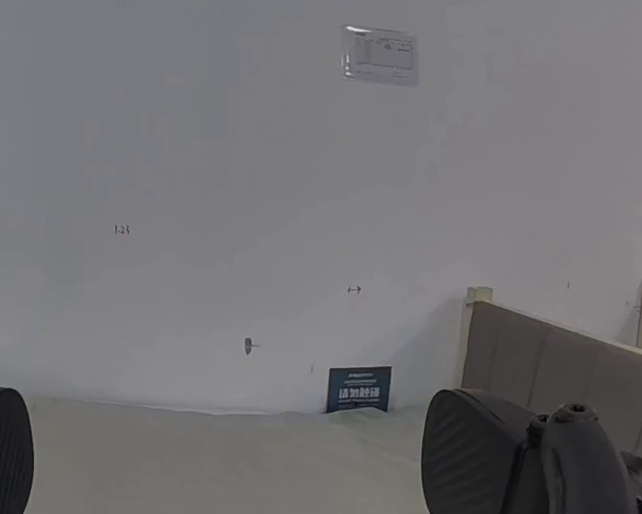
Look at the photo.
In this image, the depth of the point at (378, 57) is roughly 119.7 centimeters.
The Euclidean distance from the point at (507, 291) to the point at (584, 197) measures 42.8 centimeters.
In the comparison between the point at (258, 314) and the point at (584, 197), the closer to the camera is the point at (258, 314).
